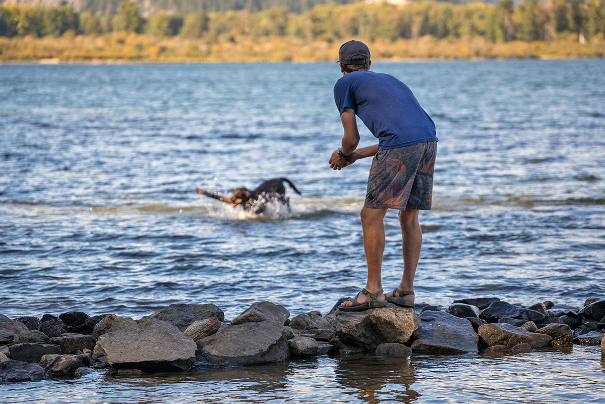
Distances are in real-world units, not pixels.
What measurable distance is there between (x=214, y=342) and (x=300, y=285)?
517 cm

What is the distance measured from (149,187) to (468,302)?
19.1 metres

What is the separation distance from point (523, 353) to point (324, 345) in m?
1.64

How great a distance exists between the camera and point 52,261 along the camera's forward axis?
62.5ft

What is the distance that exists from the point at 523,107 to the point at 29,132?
3163 centimetres

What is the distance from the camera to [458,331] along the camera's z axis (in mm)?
12242

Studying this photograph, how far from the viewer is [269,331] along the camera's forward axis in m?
11.8

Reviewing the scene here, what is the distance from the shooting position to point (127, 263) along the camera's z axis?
18844mm

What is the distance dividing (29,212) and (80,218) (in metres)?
1.68

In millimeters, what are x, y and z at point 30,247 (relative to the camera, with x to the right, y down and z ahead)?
(-3879, 643, 20750)

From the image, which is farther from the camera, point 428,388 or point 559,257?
point 559,257

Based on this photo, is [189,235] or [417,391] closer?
[417,391]

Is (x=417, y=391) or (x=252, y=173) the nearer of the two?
(x=417, y=391)

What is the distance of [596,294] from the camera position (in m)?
15.6

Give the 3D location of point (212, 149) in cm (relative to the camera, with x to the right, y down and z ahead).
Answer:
(-296, -174, 4794)

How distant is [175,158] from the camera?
141 ft

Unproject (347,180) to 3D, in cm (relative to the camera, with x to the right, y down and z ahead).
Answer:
(108, -53, 3509)

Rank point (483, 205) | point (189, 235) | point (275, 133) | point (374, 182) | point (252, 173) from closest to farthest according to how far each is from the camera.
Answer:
1. point (374, 182)
2. point (189, 235)
3. point (483, 205)
4. point (252, 173)
5. point (275, 133)

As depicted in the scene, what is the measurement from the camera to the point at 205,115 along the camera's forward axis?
76.5m

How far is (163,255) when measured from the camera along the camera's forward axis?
19812mm

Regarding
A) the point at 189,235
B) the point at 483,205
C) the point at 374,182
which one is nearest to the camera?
the point at 374,182

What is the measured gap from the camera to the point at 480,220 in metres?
24.3

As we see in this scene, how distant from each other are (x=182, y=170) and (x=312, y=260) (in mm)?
19691
